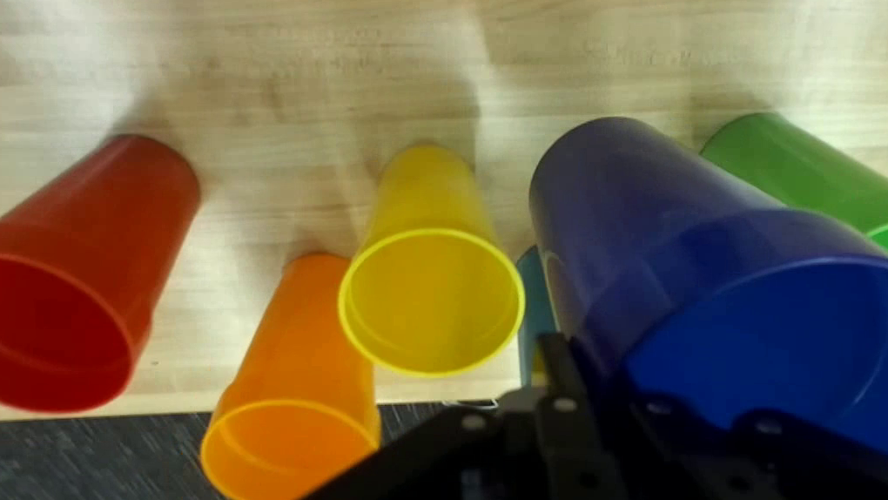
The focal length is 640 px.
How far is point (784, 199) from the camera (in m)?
0.309
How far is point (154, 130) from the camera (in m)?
0.369
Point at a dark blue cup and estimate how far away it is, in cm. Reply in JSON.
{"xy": [644, 199], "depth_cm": 17.3}
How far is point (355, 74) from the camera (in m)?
0.355
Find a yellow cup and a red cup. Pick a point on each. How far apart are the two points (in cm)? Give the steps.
Yellow cup: at (427, 292), depth ≈ 35.9 cm
Red cup: at (70, 273), depth ≈ 26.6 cm
Offset in the image plane ≈ 14.3 cm
Depth offset = 35.9 − 26.6 = 9.3 cm
Total distance = √(offset in the image plane² + depth offset²) = √(14.3² + 9.3²) = 17.1 cm
